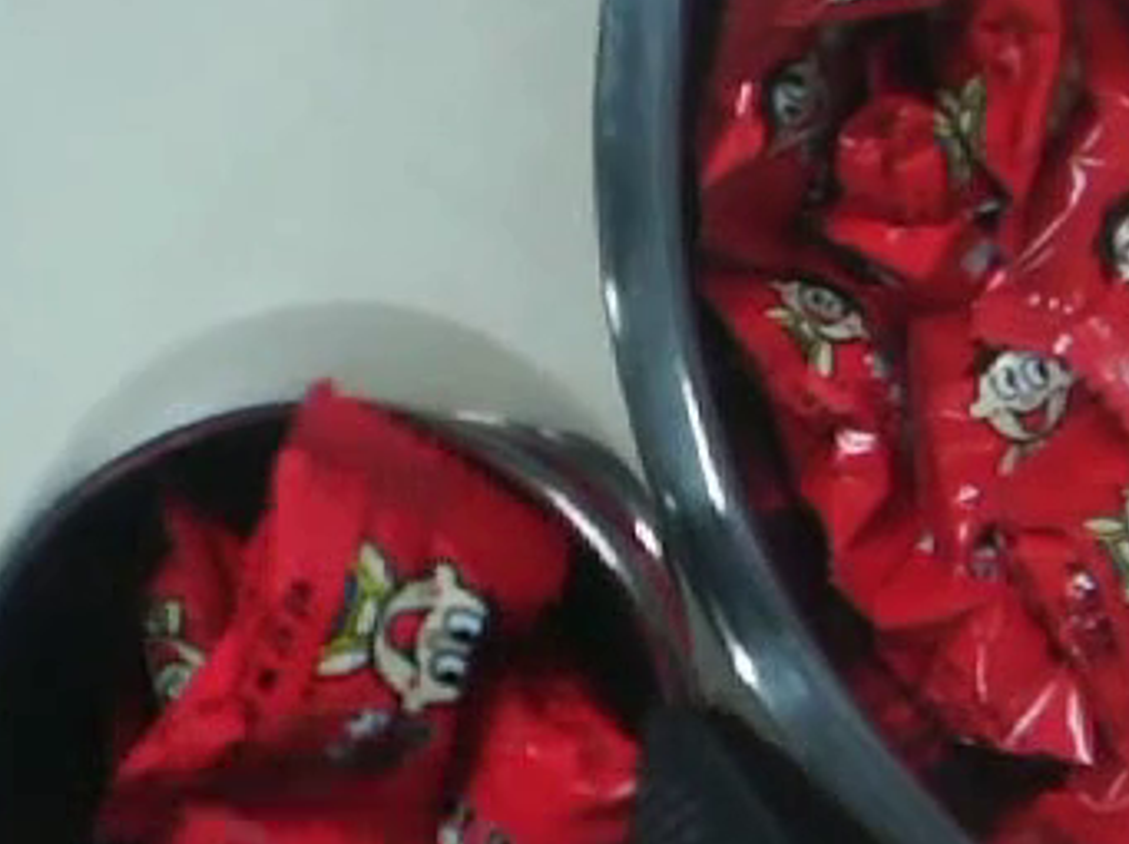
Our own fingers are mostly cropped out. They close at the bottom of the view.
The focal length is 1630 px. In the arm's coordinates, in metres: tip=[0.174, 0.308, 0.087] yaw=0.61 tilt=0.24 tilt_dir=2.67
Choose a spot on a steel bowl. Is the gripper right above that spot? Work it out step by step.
Steel bowl: pixel (663, 319)
Where the gripper would land: (341, 728)
Gap right in the image ~ 0.030 m
Gap up in the image ~ 0.032 m
Image right, in the arm's axes = (cos(yaw), sin(yaw)) = (cos(0.61), sin(0.61)) = (0.820, 0.573)
Image up, in the arm's axes = (-sin(yaw), cos(yaw)) = (-0.573, 0.820)
Move = gap right * image right + gap up * image up = 0.030 * (0.820, 0.573) + 0.032 * (-0.573, 0.820) = (0.006, 0.043) m
New position = tip + move = (0.174, 0.308) + (0.006, 0.043) = (0.180, 0.351) m
Length of the move = sqrt(0.006**2 + 0.043**2) = 0.043 m
Lined up (within 0.02 m)? 0.043 >= 0.02, so no
